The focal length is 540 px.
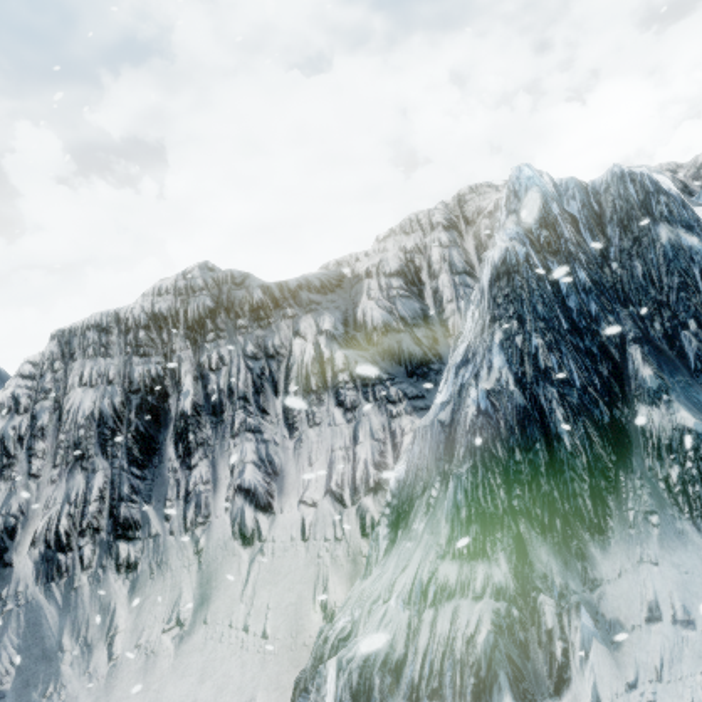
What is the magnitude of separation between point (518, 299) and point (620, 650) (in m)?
3.74

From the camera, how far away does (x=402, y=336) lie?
9069mm

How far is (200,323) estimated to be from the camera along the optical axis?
9.19 m

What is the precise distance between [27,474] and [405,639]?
6.38 metres

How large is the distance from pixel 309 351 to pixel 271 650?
449 cm

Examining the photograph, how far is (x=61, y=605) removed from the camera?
21.9ft

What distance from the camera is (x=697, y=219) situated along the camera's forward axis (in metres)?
6.79

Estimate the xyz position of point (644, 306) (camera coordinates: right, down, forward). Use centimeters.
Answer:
(339, -50, 606)

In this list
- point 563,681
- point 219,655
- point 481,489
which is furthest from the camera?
point 219,655

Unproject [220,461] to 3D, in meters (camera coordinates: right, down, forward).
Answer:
(-1.88, 1.63, 7.85)

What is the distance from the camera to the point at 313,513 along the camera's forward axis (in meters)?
6.94

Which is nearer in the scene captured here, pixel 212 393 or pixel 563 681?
pixel 563 681

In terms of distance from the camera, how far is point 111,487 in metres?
7.57

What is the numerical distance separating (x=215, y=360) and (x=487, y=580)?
5.96 meters

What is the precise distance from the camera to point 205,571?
676 centimetres

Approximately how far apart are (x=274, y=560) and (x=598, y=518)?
3.99 m

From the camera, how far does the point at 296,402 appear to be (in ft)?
26.9

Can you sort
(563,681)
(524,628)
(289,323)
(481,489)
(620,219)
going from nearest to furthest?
(563,681) < (524,628) < (481,489) < (620,219) < (289,323)

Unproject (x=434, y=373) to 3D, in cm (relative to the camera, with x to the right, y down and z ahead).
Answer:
(136, 39, 863)

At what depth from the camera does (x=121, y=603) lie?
662 centimetres

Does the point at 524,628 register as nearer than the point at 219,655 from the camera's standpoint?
Yes

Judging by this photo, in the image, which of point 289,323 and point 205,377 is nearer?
point 205,377

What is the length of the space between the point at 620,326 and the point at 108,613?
6976 millimetres
